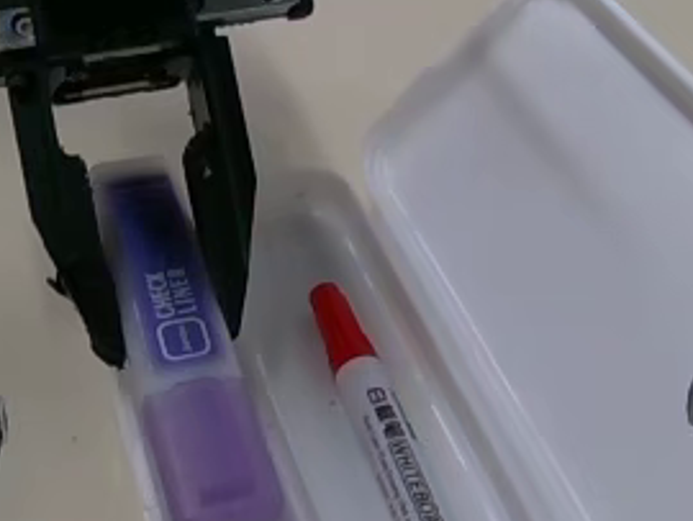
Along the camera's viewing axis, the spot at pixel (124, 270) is 0.26 meters out.
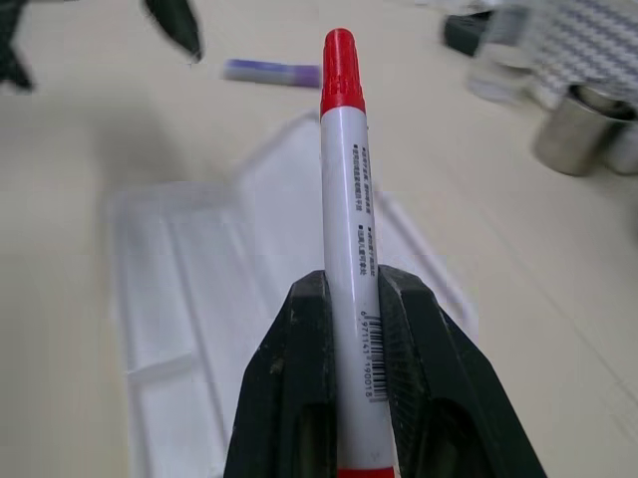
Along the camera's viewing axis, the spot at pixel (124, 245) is 0.26 meters out.
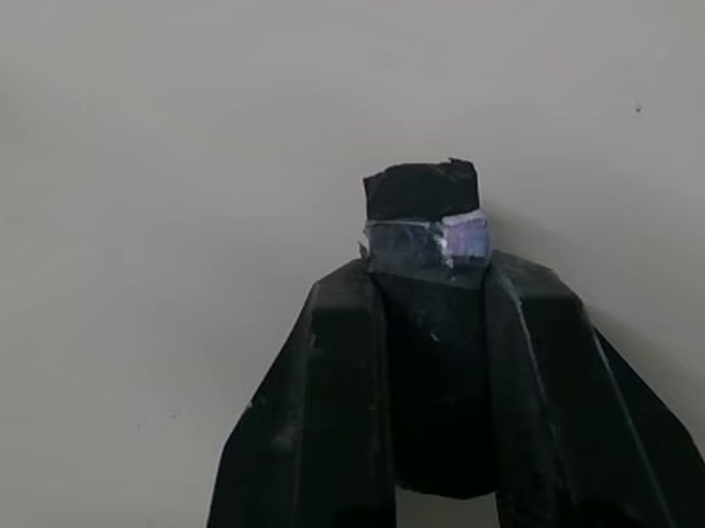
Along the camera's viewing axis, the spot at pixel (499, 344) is 0.08 meters out.
